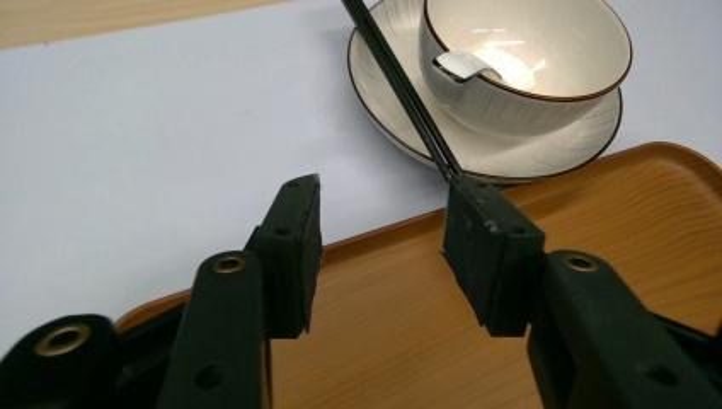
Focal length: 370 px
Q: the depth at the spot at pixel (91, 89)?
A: 239 millimeters
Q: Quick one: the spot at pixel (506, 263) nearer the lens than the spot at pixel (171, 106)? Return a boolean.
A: True
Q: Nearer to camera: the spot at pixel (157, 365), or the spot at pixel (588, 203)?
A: The spot at pixel (157, 365)
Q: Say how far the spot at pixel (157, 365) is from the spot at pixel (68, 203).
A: 188 millimeters
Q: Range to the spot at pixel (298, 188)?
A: 100 millimeters
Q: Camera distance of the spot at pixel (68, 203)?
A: 201 millimeters
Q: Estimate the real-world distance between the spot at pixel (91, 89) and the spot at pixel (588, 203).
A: 327 millimeters
